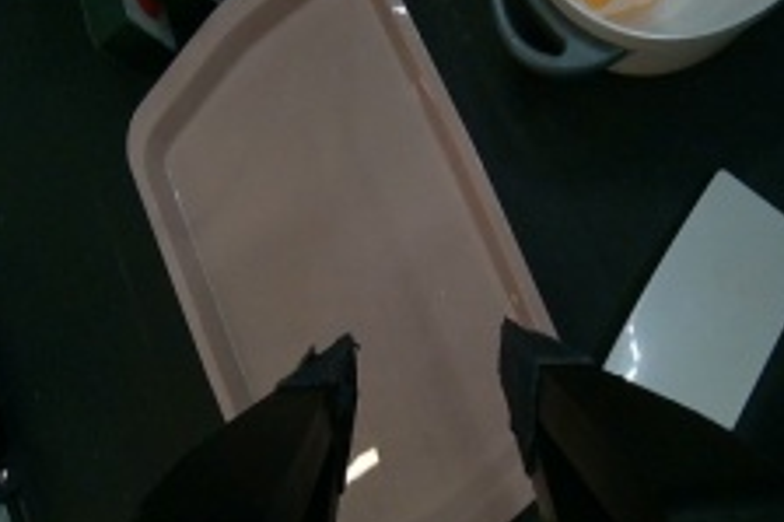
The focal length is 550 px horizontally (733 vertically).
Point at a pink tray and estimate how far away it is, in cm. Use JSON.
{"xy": [302, 166], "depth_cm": 26.9}
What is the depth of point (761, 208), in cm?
21.9
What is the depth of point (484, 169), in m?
0.25
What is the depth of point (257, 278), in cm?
27.5
